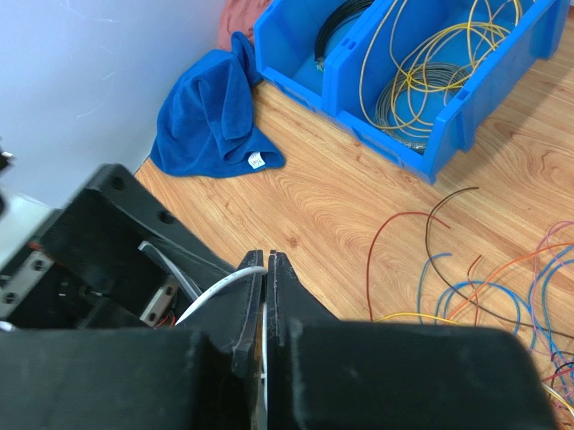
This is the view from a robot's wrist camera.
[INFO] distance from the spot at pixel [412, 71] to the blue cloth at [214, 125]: 302mm
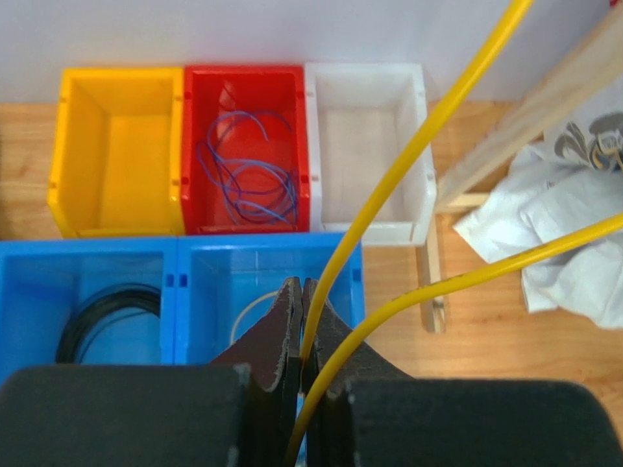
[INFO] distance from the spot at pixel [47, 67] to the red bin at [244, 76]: 203mm
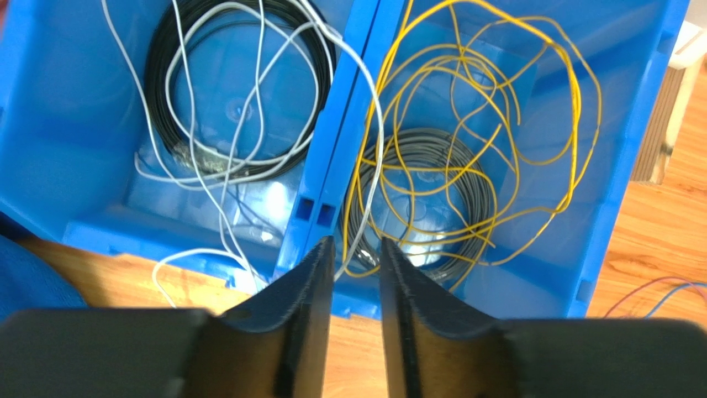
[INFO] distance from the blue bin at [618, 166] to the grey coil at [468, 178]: 107mm
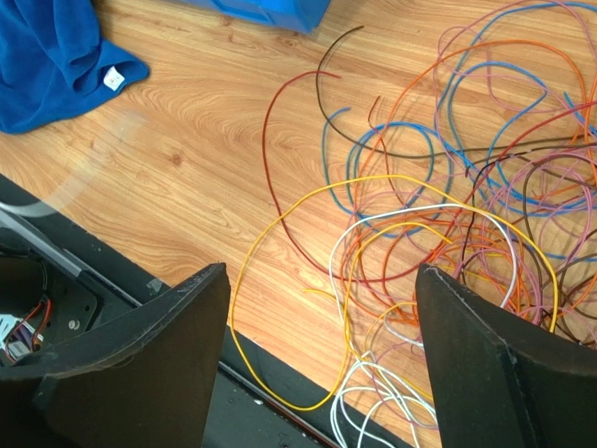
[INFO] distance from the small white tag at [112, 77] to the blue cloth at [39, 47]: 138mm
